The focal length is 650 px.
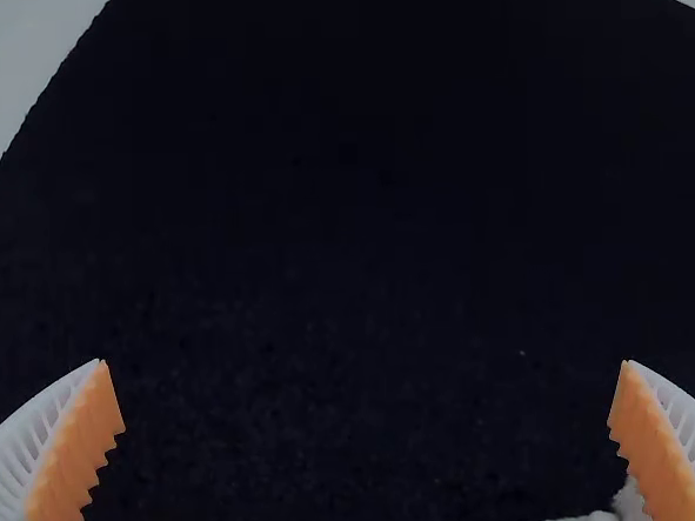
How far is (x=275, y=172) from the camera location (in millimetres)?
372

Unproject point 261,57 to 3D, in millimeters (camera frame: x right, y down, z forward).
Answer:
(-62, -144, 436)

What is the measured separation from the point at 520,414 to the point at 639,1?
0.562m

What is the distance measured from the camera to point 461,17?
0.513m

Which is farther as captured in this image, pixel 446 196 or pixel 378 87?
pixel 378 87

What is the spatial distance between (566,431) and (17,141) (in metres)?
0.368

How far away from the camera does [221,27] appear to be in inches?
17.81

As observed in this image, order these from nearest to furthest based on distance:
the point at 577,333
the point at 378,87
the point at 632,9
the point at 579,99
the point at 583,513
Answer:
the point at 583,513 → the point at 577,333 → the point at 378,87 → the point at 579,99 → the point at 632,9

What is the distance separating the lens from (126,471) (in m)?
0.257

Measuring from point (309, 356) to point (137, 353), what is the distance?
0.084m

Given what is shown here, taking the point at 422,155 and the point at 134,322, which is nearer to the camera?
the point at 134,322

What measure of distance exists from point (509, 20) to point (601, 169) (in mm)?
184

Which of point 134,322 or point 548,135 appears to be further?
point 548,135

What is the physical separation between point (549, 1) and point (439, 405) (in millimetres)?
450

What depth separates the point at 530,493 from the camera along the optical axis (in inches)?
10.98

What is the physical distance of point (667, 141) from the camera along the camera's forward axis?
0.463 meters

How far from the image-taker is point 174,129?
38.1 centimetres

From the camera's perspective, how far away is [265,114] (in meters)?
0.400

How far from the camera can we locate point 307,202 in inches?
14.25

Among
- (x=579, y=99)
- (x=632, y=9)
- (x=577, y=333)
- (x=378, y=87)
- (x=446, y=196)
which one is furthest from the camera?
(x=632, y=9)

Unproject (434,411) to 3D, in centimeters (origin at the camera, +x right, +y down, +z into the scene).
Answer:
(4.1, 7.1, 29.9)

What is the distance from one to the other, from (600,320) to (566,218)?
7.5 centimetres

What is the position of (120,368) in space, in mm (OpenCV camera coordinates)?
(-108, 51, 286)
